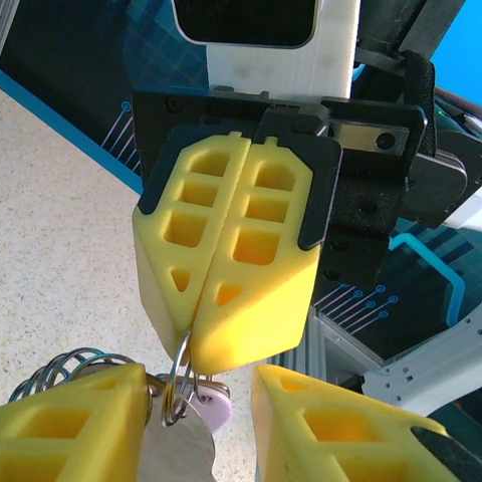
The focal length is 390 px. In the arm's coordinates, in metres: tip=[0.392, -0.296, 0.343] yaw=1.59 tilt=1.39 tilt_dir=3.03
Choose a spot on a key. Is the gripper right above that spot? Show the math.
Key: at (212, 410)
Spot straight below the gripper: (199, 383)
Error right in the image ≈ 0.013 m
Error up in the image ≈ 0.002 m
Image right, in the arm's axes = (cos(yaw), sin(yaw)) = (cos(1.59), sin(1.59)) = (-0.019, 1.000)
Image up, in the arm's axes = (-sin(yaw), cos(yaw)) = (-1.000, -0.019)
Move = error right · image right + error up · image up = 0.013 · (-0.019, 1.000) + 0.002 · (-1.000, -0.019) = (-0.002, 0.013) m
New position = tip + move = (0.392, -0.296) + (-0.002, 0.013) = (0.390, -0.283) m
Distance to move = √((-0.002)² + 0.013²) = 0.013 m
Lined up (within 0.02 m)? 0.013 < 0.02, so yes
